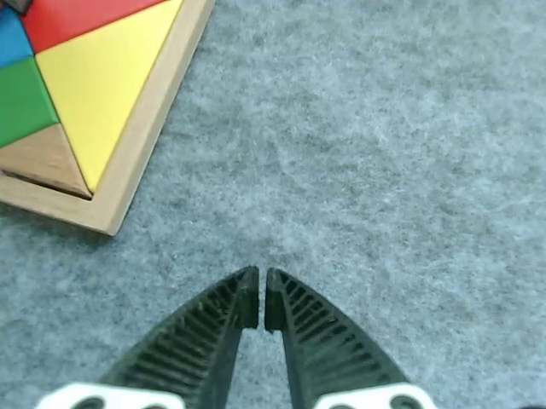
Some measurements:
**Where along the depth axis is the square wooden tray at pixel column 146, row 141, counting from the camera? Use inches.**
about 5.9 in

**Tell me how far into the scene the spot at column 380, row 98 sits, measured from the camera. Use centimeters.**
about 16.2 cm

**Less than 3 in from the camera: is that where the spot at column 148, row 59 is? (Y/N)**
N

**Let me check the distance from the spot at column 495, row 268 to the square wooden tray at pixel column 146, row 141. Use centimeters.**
about 14.0 cm

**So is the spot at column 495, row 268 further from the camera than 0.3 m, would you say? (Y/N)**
N

